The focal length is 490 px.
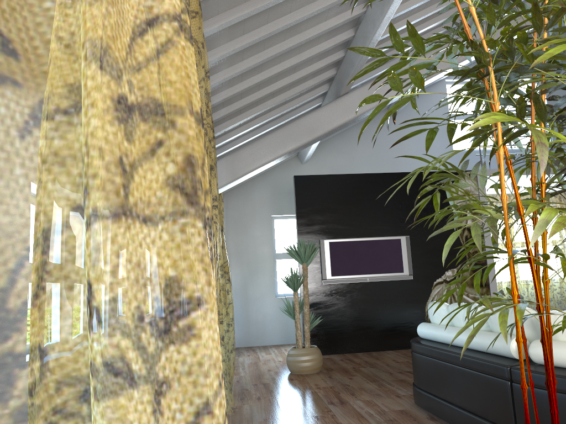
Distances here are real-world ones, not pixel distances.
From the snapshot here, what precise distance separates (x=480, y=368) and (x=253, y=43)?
277 cm

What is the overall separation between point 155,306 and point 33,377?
317cm

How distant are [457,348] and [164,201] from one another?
1215cm

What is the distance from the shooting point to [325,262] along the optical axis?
278 inches

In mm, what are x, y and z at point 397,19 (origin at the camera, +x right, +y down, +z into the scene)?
(1215, -2046, 5192)

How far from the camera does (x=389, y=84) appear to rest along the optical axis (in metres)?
1.32

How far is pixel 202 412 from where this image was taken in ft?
36.7

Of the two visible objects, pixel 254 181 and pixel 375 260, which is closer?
pixel 375 260

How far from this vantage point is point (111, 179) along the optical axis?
12.6 m

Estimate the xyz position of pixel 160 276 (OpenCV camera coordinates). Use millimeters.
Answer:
(-3315, 1743, 13271)

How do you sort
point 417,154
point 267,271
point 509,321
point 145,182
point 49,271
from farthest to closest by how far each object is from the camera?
point 145,182
point 49,271
point 417,154
point 267,271
point 509,321

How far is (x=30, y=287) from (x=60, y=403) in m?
6.72

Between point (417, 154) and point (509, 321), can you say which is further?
point (417, 154)

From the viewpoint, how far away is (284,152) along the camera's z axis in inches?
222

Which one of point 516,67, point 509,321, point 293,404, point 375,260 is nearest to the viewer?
point 516,67

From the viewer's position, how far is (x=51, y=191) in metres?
12.2

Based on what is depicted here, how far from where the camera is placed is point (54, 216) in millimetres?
12638

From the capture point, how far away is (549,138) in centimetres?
172

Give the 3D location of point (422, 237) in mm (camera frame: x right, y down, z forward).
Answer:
(2080, 375, 7305)

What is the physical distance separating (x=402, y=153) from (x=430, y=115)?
98 cm

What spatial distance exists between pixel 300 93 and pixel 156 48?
680 centimetres

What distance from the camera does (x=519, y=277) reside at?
12346mm
